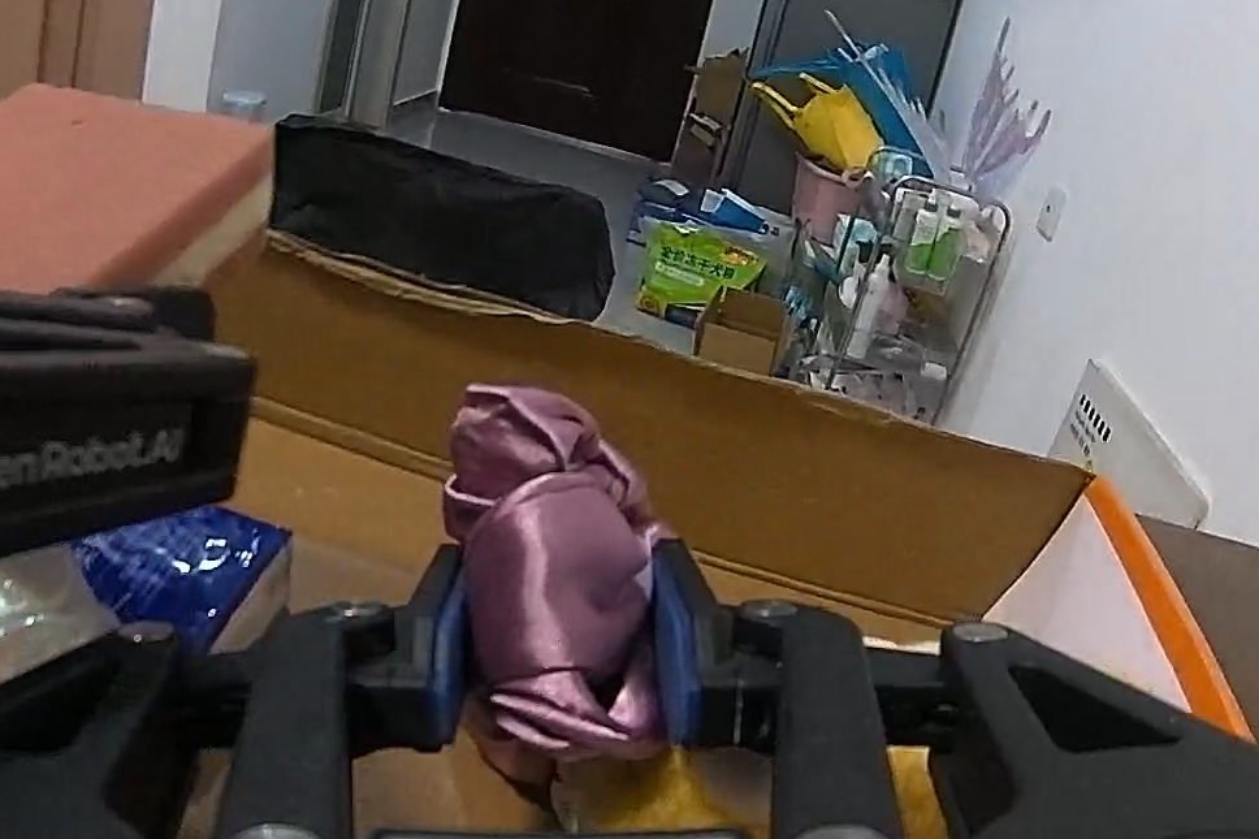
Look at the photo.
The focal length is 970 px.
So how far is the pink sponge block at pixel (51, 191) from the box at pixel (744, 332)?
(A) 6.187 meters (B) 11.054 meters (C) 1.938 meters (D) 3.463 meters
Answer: C
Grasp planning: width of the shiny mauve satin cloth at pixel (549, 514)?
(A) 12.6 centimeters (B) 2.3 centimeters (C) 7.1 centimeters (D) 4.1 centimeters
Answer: B
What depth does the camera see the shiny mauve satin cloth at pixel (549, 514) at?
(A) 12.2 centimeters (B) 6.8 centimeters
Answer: A
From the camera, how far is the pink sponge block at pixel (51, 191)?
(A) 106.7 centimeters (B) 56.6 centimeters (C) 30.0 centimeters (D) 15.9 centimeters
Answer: D
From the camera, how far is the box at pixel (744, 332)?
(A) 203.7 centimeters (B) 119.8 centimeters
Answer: A
